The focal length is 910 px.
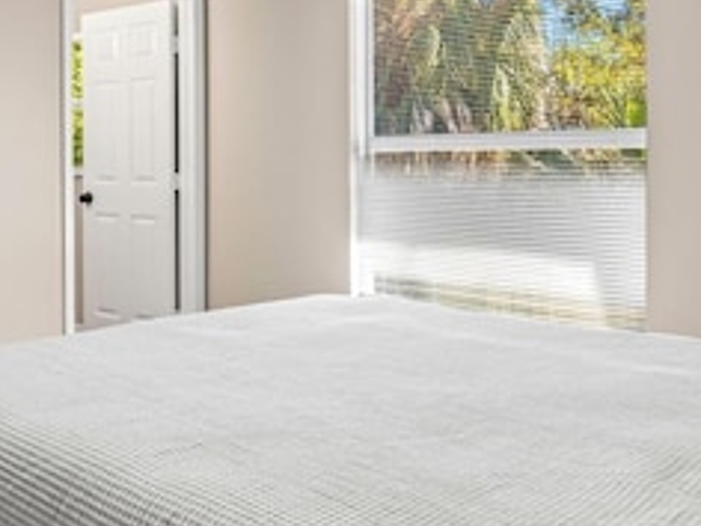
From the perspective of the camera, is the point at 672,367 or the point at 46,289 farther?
the point at 46,289

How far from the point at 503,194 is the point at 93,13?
114 inches

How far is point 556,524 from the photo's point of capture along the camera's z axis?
3.75 feet

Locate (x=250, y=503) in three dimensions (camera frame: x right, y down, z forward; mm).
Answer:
(-129, 295, 1160)

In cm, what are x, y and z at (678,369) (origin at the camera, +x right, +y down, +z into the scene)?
(64, 21, 200)

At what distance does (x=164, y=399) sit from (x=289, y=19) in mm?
3064

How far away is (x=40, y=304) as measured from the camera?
4.03 meters

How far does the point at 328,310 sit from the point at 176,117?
249 cm

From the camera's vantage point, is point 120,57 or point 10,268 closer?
point 10,268

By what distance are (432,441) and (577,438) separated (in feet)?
0.73

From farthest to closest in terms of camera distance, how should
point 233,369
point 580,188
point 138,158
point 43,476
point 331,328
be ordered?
point 138,158 → point 580,188 → point 331,328 → point 233,369 → point 43,476

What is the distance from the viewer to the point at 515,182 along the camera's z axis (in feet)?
12.4

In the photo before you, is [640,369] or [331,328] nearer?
[640,369]

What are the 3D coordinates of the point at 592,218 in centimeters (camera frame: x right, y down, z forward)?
(87, -18, 357)

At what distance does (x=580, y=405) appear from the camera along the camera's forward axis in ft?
5.53

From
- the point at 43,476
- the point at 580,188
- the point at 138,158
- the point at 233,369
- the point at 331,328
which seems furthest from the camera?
the point at 138,158

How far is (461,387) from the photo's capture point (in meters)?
1.78

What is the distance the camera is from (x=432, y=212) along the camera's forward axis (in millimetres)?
4022

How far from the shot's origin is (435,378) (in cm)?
185

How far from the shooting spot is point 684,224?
10.9 ft

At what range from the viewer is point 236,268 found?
15.4ft

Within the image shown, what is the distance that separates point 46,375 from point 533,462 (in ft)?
2.95

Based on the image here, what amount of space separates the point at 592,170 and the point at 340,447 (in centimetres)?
242
